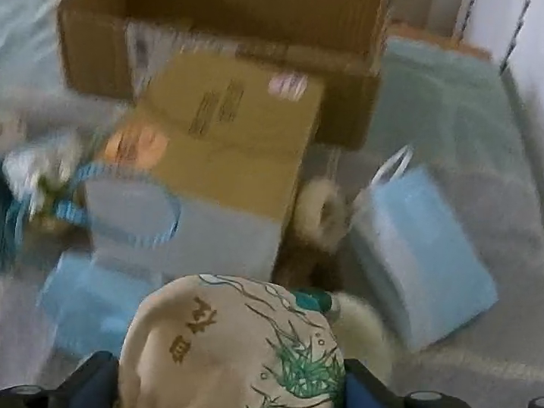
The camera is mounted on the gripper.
Does `assert z(the blue face mask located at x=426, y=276) >= z(the cream drawstring pouch)` pass, with z the distance along the camera's optical axis?
yes

If the blue face mask were shoved straight toward the cream drawstring pouch, which way would it slide in the camera's view, right or left?
left

Turn this photo 90° to the right: does the blue face mask end up below or above the cream drawstring pouch?
below

If you slide a sheet of paper up over the printed photo from its bottom edge, which of the cream drawstring pouch or the blue face mask gets hidden first?
the cream drawstring pouch

